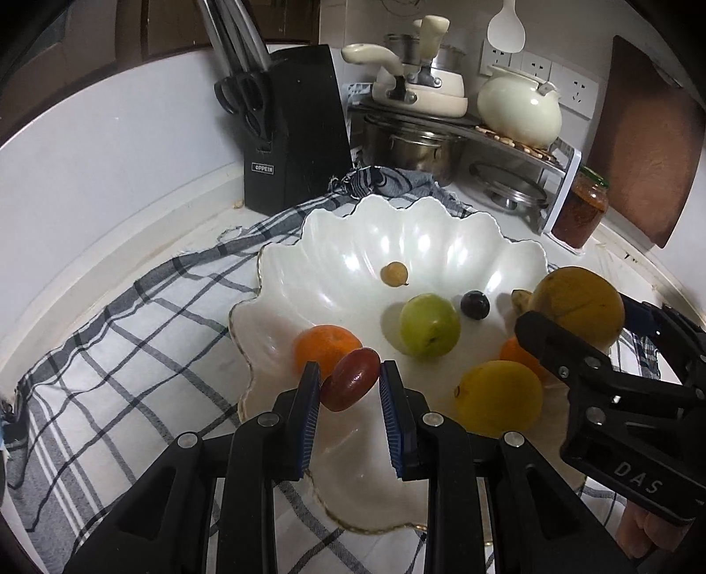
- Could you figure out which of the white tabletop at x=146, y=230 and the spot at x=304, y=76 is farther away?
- The white tabletop at x=146, y=230
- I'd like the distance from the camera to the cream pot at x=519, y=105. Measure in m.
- 0.278 m
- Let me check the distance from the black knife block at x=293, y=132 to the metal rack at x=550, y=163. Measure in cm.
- 38.1 cm
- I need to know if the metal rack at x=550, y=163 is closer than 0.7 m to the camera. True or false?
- True
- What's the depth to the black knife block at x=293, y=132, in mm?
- 268 mm
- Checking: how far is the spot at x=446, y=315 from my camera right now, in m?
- 0.183 m
